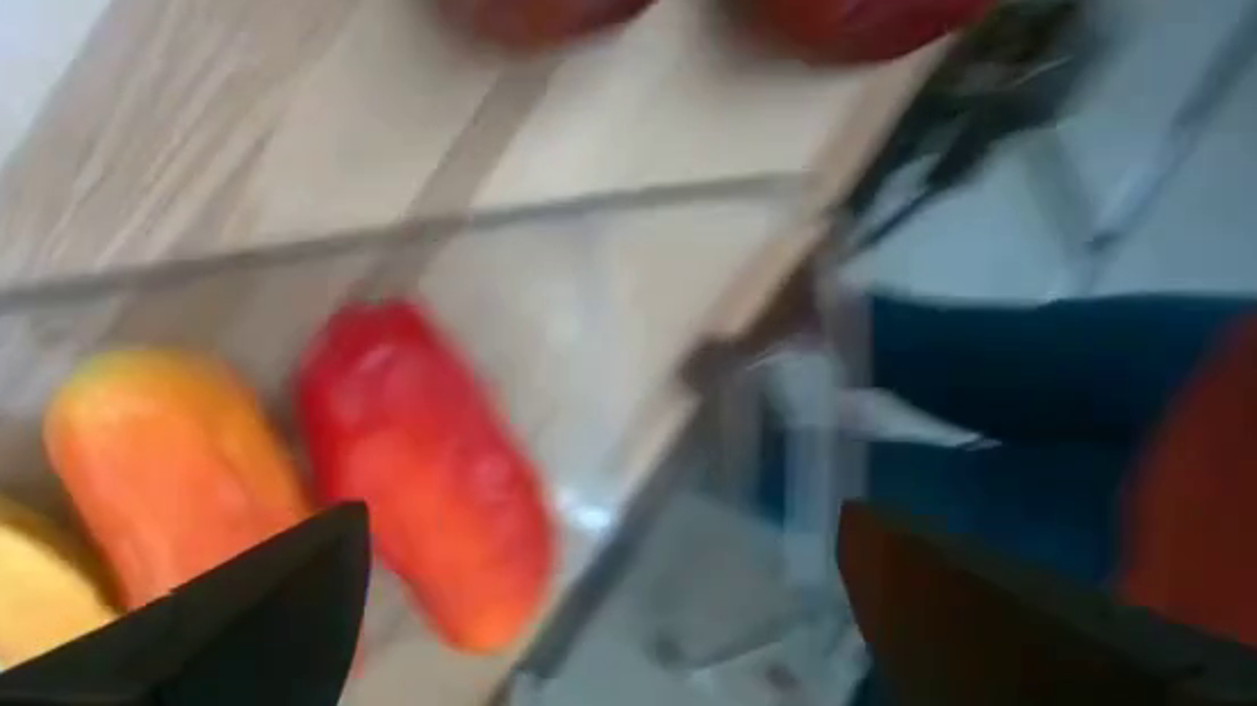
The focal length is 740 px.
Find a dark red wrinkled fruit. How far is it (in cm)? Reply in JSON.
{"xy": [843, 23], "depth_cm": 21.9}
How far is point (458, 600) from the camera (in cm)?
22.3
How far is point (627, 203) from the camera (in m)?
0.268
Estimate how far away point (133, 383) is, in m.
0.165
